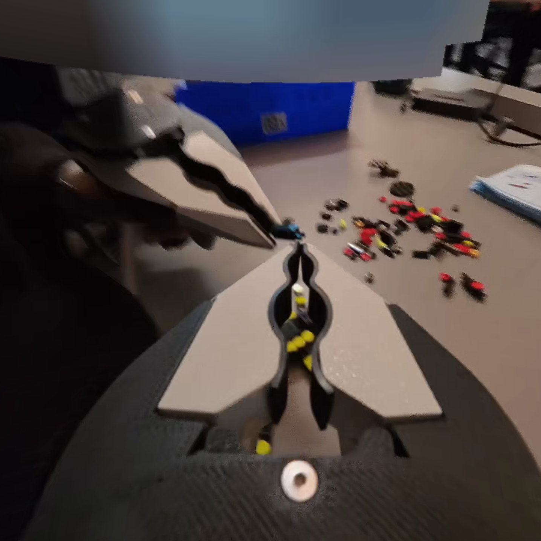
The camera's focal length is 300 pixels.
| pixel column 404, row 341 depth estimate | 7.8 centimetres |
| camera-to-pixel column 467, row 363 distance | 20.9 centimetres |
| sensor-to-pixel column 205, row 135 distance | 22.6 centimetres |
| depth order pixel column 481, row 378 vs pixel column 12, row 446 - farther | Pixel column 481, row 378 |
| depth at pixel column 168, row 174 | 20.3 centimetres |
| est. distance pixel column 467, row 363 to pixel column 168, row 174 | 24.8 centimetres |
| point-to-point distance pixel column 481, row 378–pixel column 205, row 135 | 26.5 centimetres |
